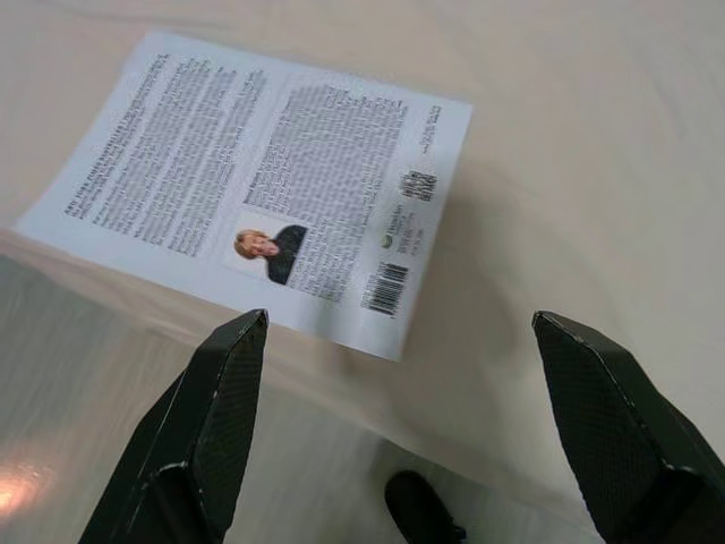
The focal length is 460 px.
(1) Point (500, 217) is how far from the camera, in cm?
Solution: 19.8 centimetres
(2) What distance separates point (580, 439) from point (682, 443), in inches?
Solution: 0.9 inches
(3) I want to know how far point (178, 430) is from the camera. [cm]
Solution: 6.9 centimetres
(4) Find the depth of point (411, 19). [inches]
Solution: 9.2 inches
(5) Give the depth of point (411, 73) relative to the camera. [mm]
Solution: 222 millimetres
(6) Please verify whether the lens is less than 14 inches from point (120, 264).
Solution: yep
